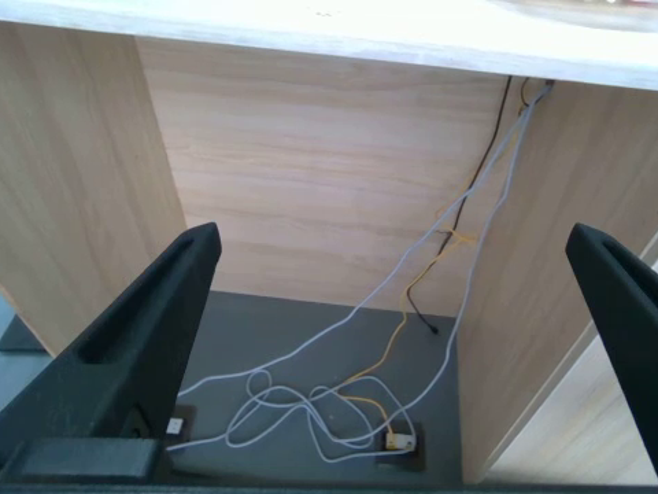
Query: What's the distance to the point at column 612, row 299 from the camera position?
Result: 103 mm
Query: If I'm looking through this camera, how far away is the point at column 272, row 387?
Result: 1190 mm
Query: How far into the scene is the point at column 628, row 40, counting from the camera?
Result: 294 mm
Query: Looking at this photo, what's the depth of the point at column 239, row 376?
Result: 1216 mm
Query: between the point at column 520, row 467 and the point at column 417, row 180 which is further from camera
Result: the point at column 417, row 180
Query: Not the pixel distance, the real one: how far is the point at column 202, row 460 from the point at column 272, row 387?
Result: 227 mm
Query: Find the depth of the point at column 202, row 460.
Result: 1089 mm
